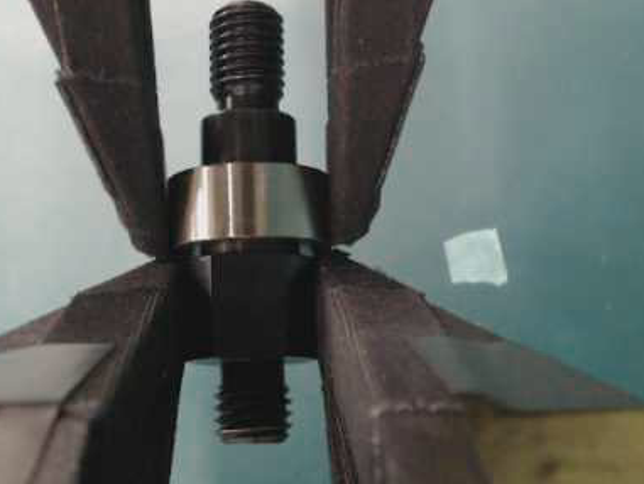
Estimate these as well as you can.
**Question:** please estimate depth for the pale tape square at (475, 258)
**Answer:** Approximately 0.223 meters.

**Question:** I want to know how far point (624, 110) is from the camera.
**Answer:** Maybe 0.234 meters.

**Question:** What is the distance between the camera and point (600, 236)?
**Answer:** I'd say 0.222 meters.

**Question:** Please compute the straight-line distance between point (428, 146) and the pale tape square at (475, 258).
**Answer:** My estimate is 0.029 meters.

